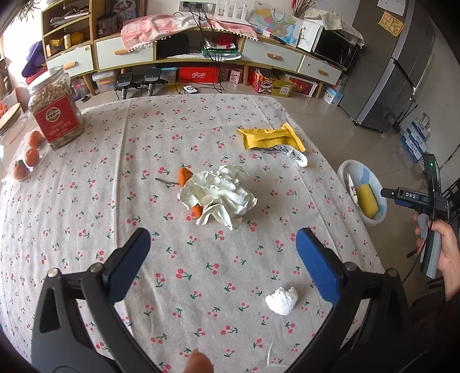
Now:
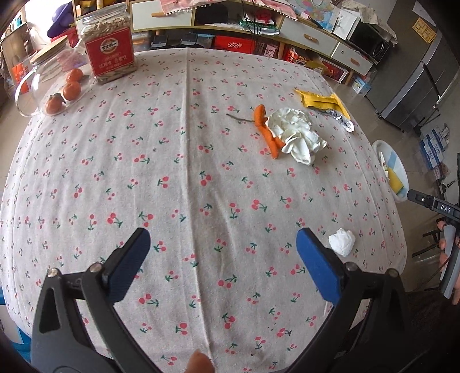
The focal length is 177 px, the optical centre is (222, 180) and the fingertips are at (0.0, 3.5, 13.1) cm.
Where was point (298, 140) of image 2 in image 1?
[217, 207]
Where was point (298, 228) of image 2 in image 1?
[227, 292]
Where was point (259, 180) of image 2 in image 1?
[184, 249]
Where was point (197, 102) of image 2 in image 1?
[129, 169]
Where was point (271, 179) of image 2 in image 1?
[197, 246]
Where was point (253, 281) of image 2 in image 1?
[182, 339]
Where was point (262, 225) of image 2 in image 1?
[187, 292]
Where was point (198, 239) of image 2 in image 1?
[129, 305]
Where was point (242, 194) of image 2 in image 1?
[167, 264]
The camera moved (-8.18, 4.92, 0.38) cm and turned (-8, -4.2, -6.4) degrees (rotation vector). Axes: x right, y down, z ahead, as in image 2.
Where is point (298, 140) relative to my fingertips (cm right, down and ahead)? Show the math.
Match in image 1: (217, 207)
Lens distortion: too large to triangulate
Depth by eye ~ 19.0 cm
Right of the camera ~ 8.8 cm
Down from the camera ~ -4.7 cm
From the fingertips = (right, down, depth) - fingertips = (8.8, -4.7, 19.0) - (0.0, 3.5, 13.1) = (8.8, -8.2, 5.9) cm
Between the fingers? no
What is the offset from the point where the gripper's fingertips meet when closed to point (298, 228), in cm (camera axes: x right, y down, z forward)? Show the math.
Match in image 1: (227, 292)
Lens distortion: too large to triangulate
Depth by eye ~ 18.6 cm
Right of the camera ~ 8.8 cm
Down from the camera ~ 5.5 cm
From the fingertips = (right, down, depth) - fingertips = (8.8, 5.5, 18.6) - (0.0, 3.5, 13.1) = (8.8, 2.0, 5.5) cm
Between the fingers? no
